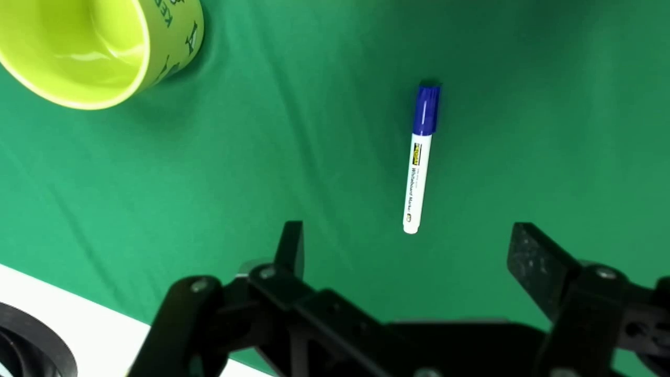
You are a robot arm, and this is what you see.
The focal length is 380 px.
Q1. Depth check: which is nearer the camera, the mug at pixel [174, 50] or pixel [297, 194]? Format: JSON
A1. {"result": "mug at pixel [174, 50]"}

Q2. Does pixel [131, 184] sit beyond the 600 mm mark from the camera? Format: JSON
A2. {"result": false}

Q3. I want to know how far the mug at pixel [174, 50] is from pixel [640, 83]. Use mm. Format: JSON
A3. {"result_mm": 345}

